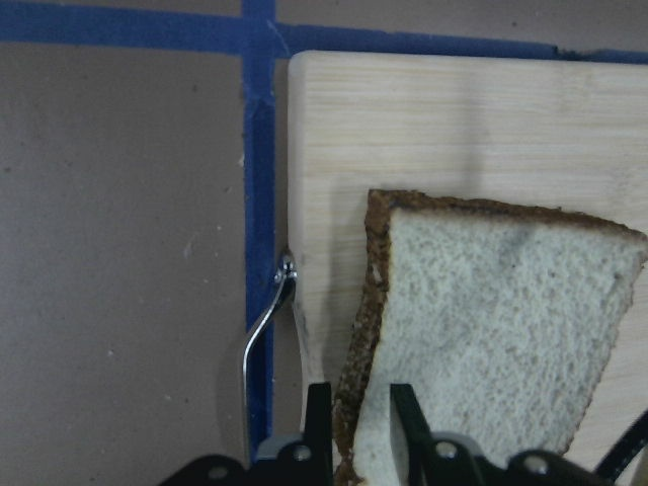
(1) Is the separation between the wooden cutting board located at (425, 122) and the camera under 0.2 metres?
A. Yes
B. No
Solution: A.
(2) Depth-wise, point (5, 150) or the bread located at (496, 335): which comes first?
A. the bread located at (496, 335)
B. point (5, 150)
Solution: B.
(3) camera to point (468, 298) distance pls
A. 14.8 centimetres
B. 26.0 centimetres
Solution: A.
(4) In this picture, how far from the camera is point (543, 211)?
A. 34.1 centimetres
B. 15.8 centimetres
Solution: B.
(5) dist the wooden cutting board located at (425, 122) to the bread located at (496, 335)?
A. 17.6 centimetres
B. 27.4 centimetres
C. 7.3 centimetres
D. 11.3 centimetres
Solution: C.
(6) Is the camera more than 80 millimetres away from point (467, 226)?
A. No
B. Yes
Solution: B.
